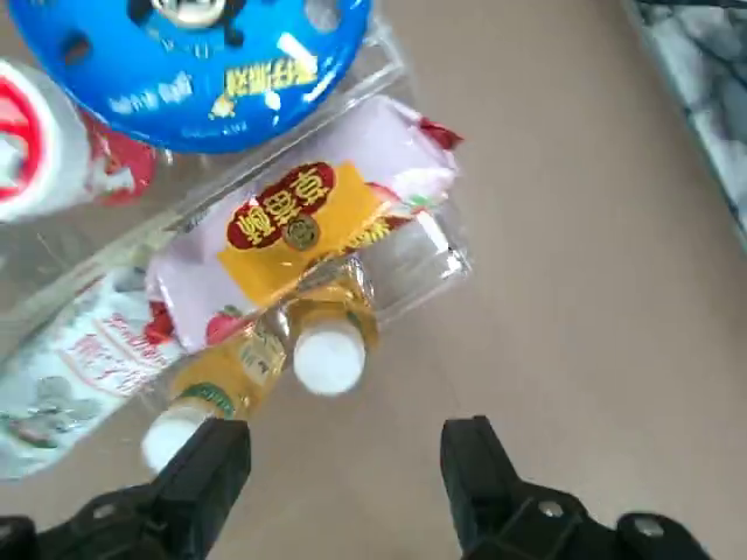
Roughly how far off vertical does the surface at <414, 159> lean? 72°.
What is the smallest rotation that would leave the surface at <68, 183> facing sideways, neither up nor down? 3°.
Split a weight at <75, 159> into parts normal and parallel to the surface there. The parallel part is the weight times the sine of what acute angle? 89°.
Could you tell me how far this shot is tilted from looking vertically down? 12°.
